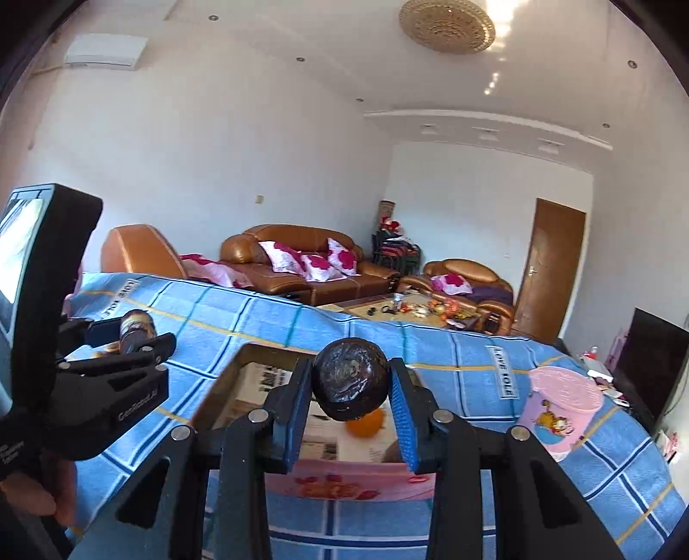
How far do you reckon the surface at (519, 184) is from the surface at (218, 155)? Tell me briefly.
Around 4.12 metres, point to point.

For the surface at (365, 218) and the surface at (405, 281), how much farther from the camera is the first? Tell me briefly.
by 0.78 metres

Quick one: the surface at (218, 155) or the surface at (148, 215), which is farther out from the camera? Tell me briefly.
the surface at (218, 155)

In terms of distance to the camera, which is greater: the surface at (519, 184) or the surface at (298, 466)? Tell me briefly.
The surface at (519, 184) is further away.

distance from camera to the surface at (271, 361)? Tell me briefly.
Looks like 0.29 metres.

